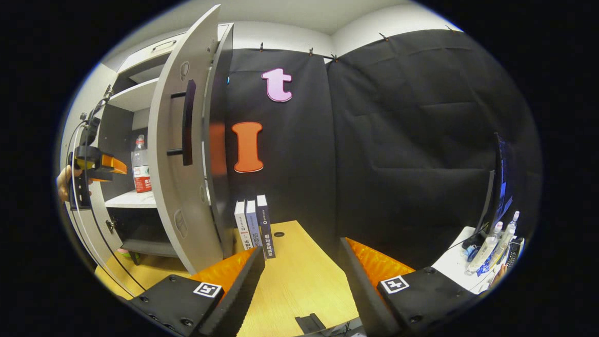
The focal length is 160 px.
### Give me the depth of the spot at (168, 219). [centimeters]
Estimated at 12.9 centimeters.

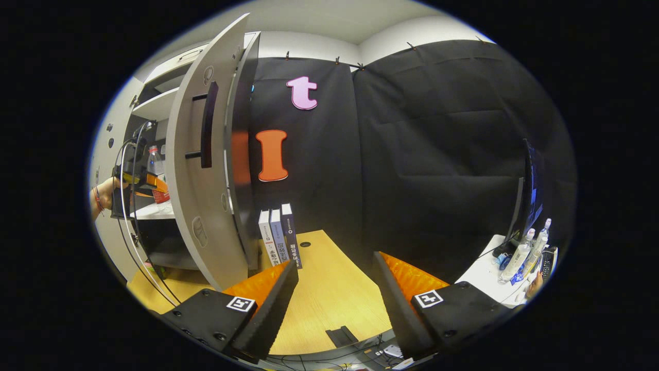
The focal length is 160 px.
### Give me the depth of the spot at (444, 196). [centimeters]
Estimated at 57.0 centimeters.

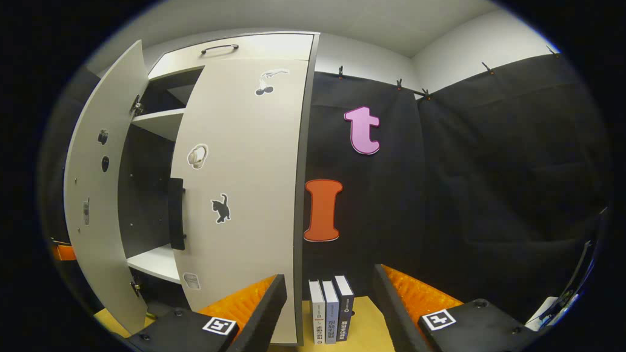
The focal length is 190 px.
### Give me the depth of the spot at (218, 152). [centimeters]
Estimated at 29.8 centimeters.

